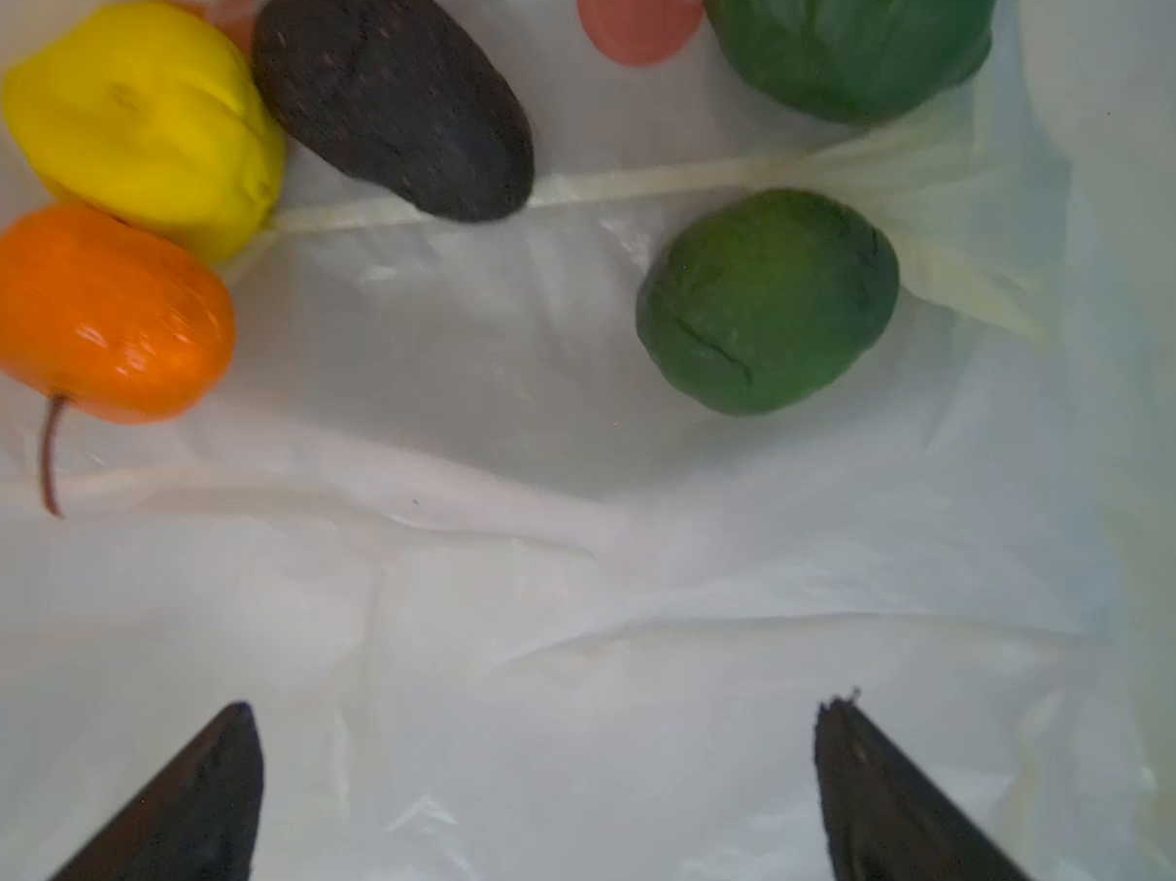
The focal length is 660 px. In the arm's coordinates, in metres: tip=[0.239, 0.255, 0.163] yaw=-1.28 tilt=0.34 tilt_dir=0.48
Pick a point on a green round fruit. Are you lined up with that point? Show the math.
Green round fruit: at (772, 290)
Going straight down, the gripper lands at: (567, 454)
Gap right in the image ~ 0.059 m
Gap up in the image ~ 0.058 m
Image right, in the arm's axes = (cos(yaw), sin(yaw)) = (cos(-1.28), sin(-1.28)) = (0.287, -0.958)
Image up, in the arm's axes = (-sin(yaw), cos(yaw)) = (0.958, 0.287)
Move = gap right * image right + gap up * image up = 0.059 * (0.287, -0.958) + 0.058 * (0.958, 0.287) = (0.072, -0.040) m
Goal = tip + move = (0.239, 0.255) + (0.072, -0.040) = (0.311, 0.215) m
Length of the move = sqrt(0.072**2 + (-0.040)**2) = 0.082 m
Lined up (within 0.02 m)? 0.082 >= 0.02, so no
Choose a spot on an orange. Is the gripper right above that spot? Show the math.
Orange: at (97, 315)
Going straight down, the gripper lands at: (567, 454)
Gap right in the image ~ -0.117 m
Gap up in the image ~ 0.053 m
Image right, in the arm's axes = (cos(yaw), sin(yaw)) = (cos(-1.28), sin(-1.28)) = (0.287, -0.958)
Image up, in the arm's axes = (-sin(yaw), cos(yaw)) = (0.958, 0.287)
Move = gap right * image right + gap up * image up = -0.117 * (0.287, -0.958) + 0.053 * (0.958, 0.287) = (0.017, 0.127) m
Goal = tip + move = (0.239, 0.255) + (0.017, 0.127) = (0.256, 0.382) m
Length of the move = sqrt(0.017**2 + 0.127**2) = 0.128 m
Lined up (within 0.02 m)? 0.128 >= 0.02, so no
